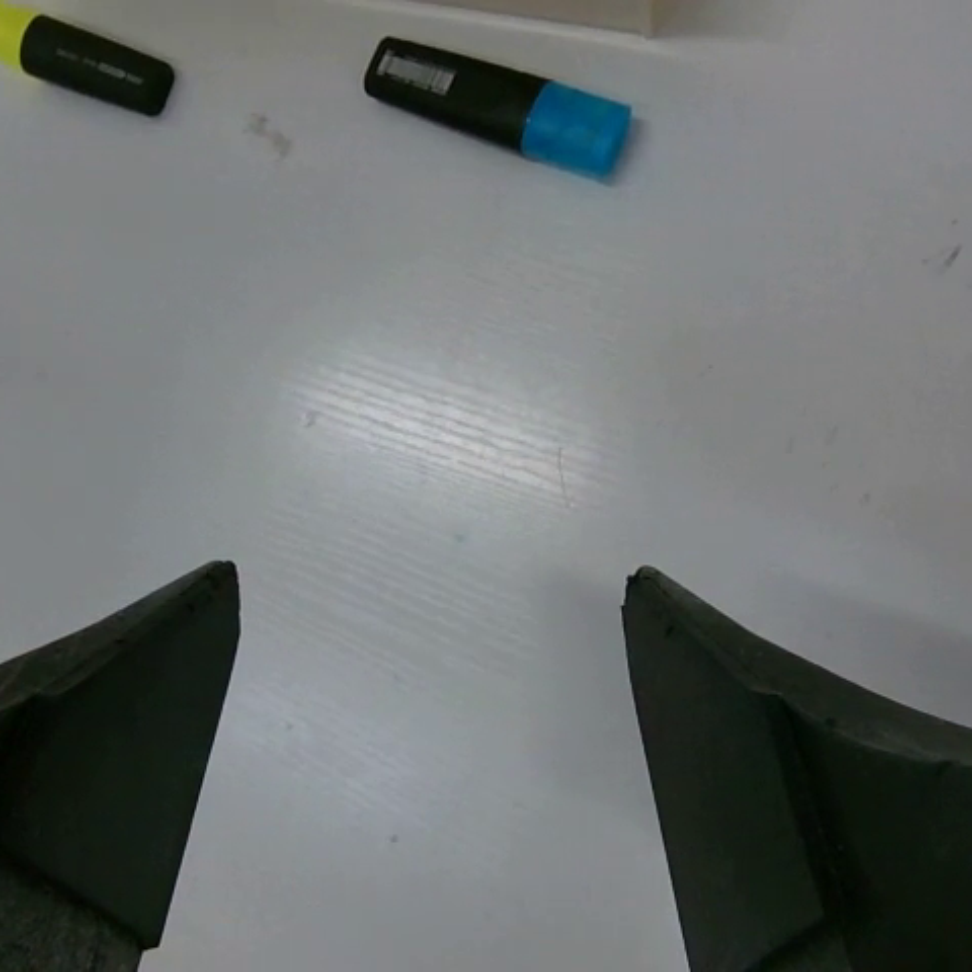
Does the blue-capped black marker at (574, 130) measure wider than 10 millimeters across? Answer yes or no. yes
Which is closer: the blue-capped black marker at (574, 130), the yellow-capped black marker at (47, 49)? the blue-capped black marker
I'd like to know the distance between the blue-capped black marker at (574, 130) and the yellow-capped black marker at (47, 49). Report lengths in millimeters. about 247 millimeters
